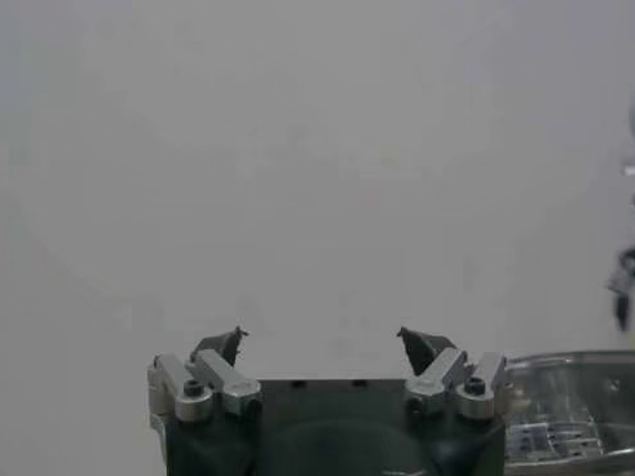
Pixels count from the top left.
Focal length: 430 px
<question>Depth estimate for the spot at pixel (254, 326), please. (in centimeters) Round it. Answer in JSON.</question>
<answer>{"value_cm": 68}</answer>
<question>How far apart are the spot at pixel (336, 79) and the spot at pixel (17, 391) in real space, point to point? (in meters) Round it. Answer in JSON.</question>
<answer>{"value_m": 0.70}</answer>
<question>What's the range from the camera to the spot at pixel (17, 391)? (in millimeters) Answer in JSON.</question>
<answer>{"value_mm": 610}</answer>
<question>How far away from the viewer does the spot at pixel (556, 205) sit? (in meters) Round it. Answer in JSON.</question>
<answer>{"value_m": 0.81}</answer>
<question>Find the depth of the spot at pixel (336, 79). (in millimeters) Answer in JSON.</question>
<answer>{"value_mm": 727}</answer>
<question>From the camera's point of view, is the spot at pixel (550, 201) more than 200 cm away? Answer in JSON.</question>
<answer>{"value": false}</answer>
